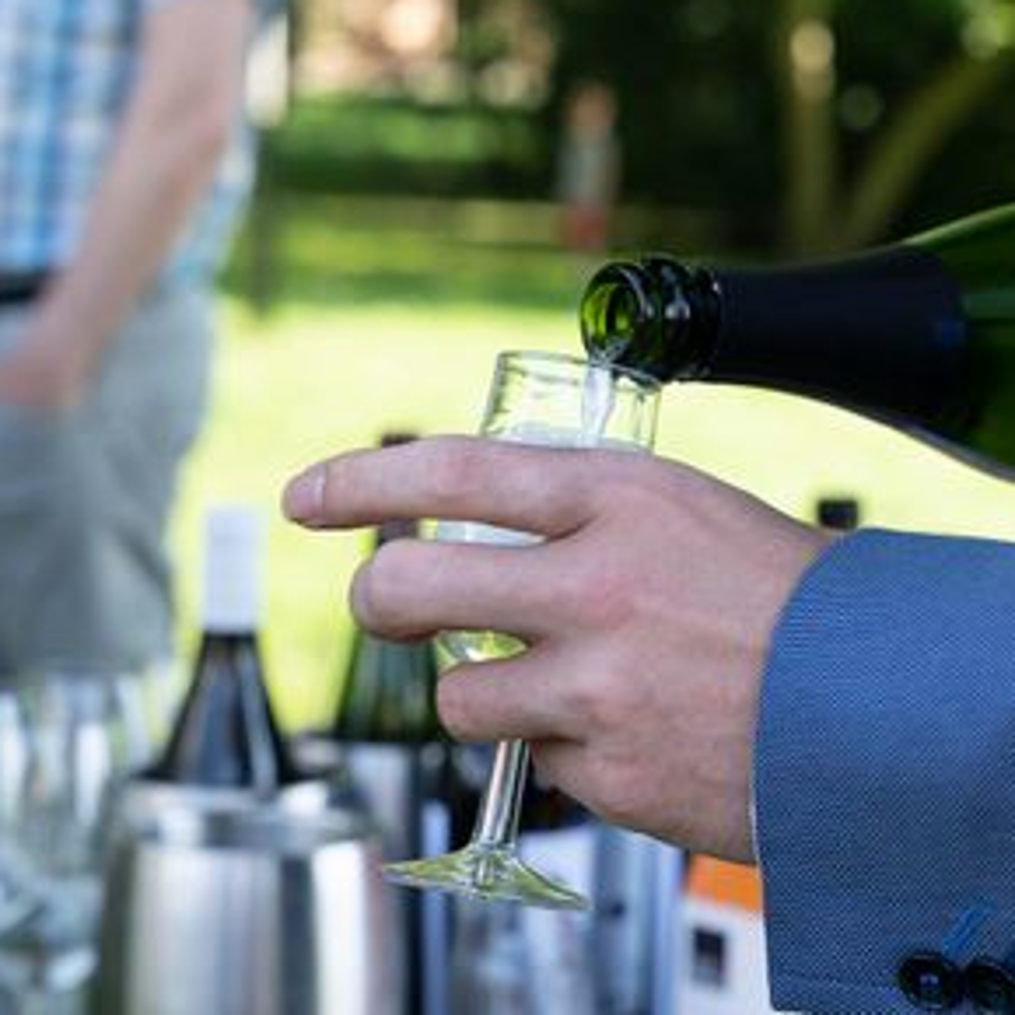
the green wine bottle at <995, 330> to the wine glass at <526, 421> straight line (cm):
36.5
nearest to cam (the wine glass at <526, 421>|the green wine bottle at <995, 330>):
wine glass
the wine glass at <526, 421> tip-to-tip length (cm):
12.8
